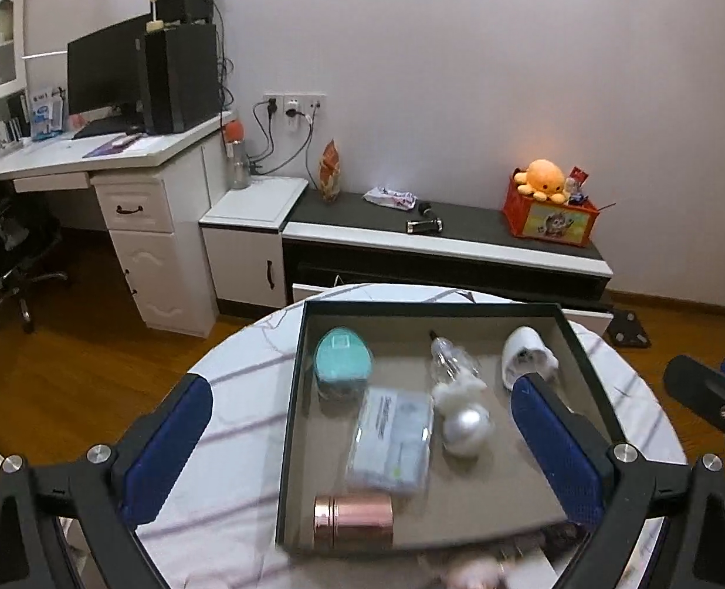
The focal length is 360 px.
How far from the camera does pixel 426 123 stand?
4.015ft

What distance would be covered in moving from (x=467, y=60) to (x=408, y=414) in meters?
1.25

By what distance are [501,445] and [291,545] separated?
0.21 metres

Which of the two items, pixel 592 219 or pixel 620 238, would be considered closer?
pixel 592 219

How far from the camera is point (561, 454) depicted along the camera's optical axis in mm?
77

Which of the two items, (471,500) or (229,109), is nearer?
(471,500)

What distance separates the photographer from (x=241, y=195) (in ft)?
4.20

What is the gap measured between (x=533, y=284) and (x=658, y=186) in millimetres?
890

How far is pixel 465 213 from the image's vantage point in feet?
4.38

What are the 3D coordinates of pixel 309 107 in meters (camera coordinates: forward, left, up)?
(1.220, 0.200, 0.702)

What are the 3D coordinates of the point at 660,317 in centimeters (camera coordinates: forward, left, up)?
(150.9, -165.9, -16.1)

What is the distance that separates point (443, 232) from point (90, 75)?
160.8cm

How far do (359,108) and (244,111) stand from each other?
463mm

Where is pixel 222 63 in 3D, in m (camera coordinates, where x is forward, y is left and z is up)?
(1.122, 0.548, 0.891)

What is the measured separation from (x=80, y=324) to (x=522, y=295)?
1.82m

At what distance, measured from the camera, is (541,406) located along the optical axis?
0.296ft

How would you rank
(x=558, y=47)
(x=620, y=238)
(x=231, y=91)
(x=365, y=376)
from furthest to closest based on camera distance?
(x=620, y=238)
(x=231, y=91)
(x=558, y=47)
(x=365, y=376)

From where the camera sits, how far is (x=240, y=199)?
1.25m

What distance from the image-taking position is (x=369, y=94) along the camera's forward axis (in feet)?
3.85

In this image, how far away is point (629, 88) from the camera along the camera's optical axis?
970mm

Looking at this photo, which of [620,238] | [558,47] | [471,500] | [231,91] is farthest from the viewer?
[620,238]

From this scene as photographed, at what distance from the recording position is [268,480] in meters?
0.26
